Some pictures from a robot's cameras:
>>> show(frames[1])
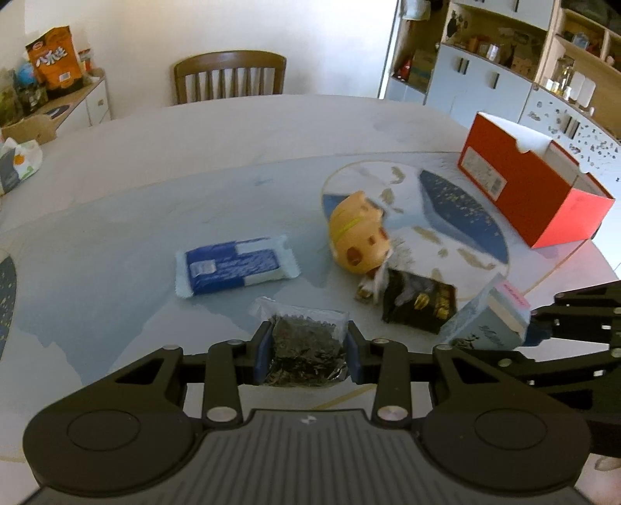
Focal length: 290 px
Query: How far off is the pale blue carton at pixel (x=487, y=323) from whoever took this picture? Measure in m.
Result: 0.127 meters
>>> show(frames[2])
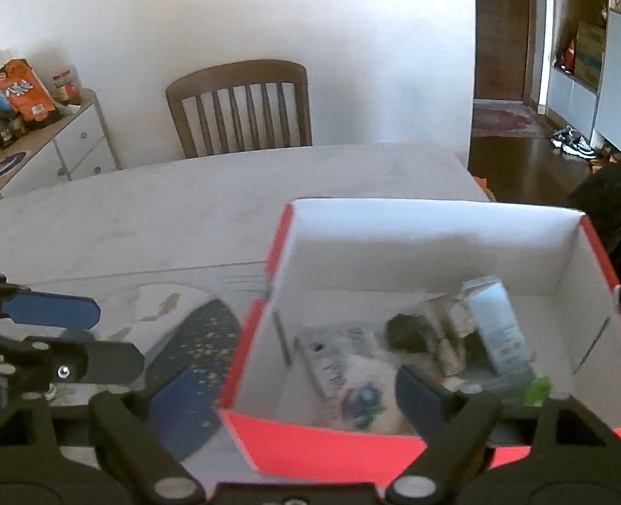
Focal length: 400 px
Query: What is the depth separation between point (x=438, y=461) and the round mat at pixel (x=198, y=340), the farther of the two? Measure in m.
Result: 0.330 meters
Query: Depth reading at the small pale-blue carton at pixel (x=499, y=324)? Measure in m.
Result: 0.282 meters
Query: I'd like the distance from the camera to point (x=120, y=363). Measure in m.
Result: 0.155 meters
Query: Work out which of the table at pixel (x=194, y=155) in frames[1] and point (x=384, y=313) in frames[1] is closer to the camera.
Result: Point (x=384, y=313) in frames[1]
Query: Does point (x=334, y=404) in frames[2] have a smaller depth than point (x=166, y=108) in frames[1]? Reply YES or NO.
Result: YES
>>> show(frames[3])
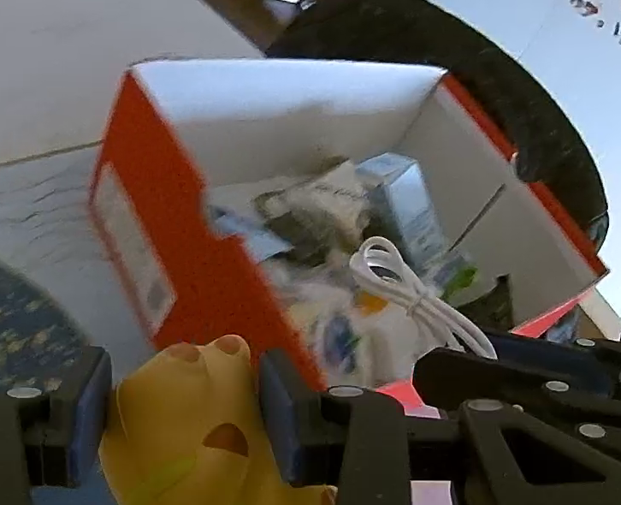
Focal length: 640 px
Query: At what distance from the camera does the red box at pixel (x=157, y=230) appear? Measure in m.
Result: 0.328 meters
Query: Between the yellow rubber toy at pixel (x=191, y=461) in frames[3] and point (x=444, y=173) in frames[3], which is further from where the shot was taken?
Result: Point (x=444, y=173) in frames[3]
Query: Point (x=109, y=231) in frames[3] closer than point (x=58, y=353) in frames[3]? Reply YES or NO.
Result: NO
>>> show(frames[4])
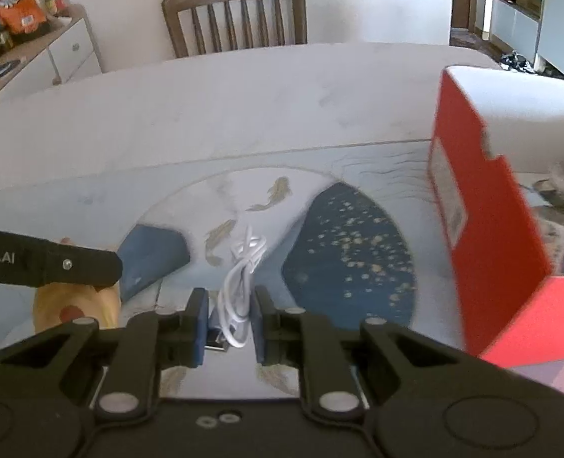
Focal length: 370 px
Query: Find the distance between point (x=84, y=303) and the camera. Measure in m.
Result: 0.157 meters
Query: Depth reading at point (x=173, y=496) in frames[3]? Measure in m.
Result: 0.124 meters
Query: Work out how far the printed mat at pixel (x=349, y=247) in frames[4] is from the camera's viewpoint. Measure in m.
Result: 0.297 meters
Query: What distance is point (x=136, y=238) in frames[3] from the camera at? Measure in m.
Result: 0.349 meters
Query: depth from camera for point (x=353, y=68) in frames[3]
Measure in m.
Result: 0.437 meters
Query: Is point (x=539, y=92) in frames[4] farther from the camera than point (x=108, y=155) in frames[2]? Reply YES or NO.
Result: NO
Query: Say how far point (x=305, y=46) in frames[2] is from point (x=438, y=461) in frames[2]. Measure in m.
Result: 1.294 meters
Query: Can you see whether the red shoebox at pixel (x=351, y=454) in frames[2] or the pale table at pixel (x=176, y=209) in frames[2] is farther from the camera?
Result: The pale table
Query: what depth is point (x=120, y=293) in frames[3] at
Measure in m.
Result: 0.366 meters
